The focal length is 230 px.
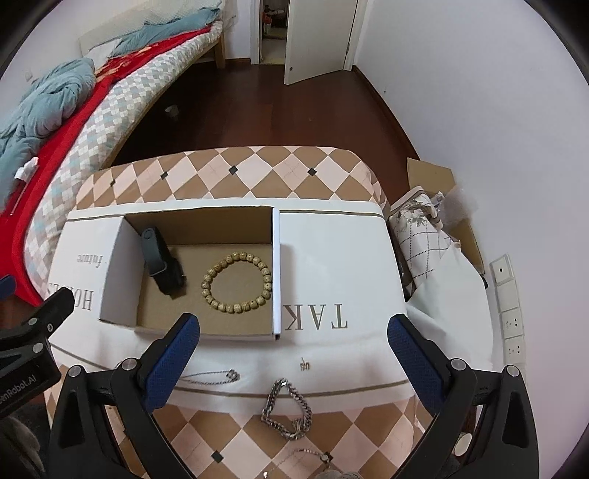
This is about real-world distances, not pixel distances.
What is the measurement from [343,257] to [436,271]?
1.454ft

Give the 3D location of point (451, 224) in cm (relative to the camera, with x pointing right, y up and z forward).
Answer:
(58.8, 9.5, 69.4)

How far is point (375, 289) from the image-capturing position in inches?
10.40

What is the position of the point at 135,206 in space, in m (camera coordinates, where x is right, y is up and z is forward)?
(-0.247, 0.068, 0.290)

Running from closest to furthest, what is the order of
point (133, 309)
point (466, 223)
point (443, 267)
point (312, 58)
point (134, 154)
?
point (133, 309) → point (443, 267) → point (466, 223) → point (134, 154) → point (312, 58)

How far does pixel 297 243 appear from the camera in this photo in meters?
0.283

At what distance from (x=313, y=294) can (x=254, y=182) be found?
18.0 cm

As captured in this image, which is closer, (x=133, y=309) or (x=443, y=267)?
(x=133, y=309)

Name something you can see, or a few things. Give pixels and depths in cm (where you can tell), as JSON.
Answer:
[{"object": "box", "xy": [114, 265], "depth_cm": 18.5}, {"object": "watch", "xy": [162, 263], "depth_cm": 20.8}, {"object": "chunky chain bracelet", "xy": [288, 408]}, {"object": "thin necklace", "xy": [217, 376]}]

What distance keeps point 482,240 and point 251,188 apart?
2.534ft

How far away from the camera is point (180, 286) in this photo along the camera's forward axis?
237 millimetres

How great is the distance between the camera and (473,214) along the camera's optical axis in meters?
0.627

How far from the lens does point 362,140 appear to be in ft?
3.612

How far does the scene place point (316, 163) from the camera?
0.347m

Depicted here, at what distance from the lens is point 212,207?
0.212 meters

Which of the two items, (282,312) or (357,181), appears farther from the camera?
(357,181)

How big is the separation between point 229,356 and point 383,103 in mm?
1666

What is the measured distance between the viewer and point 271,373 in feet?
0.703
